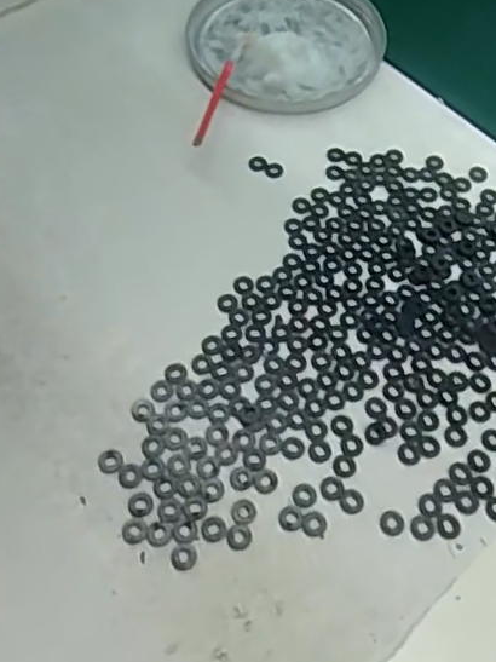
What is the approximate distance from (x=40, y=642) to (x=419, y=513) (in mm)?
161

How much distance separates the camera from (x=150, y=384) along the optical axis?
1.194ft

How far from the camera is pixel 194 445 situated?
1.147ft

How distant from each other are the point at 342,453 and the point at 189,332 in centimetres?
9.6

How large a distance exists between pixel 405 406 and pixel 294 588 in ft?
0.315

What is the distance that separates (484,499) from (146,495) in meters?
0.149

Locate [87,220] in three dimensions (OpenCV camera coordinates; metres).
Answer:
(-0.088, -0.062, 0.410)

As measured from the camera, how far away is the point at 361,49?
47.6cm

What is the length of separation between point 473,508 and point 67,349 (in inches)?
8.05

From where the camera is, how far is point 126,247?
40.2 cm

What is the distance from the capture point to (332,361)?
0.370 meters

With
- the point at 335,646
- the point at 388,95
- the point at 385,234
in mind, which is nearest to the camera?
the point at 335,646

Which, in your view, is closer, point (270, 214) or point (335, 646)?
point (335, 646)

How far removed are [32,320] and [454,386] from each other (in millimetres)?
212

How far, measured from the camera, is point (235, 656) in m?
0.310

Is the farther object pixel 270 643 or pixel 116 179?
pixel 116 179

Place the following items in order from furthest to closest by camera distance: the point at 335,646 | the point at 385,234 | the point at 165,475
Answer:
1. the point at 385,234
2. the point at 165,475
3. the point at 335,646

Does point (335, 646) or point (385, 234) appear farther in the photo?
point (385, 234)

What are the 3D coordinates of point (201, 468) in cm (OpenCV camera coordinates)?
(-2.0, 6.0, 34.4)

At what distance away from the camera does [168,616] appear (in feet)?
1.035

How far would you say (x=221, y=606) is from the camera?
1.045 ft

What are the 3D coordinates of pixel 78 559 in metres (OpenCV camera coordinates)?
(-0.069, 0.092, 0.326)

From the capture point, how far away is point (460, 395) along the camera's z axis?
1.182 feet
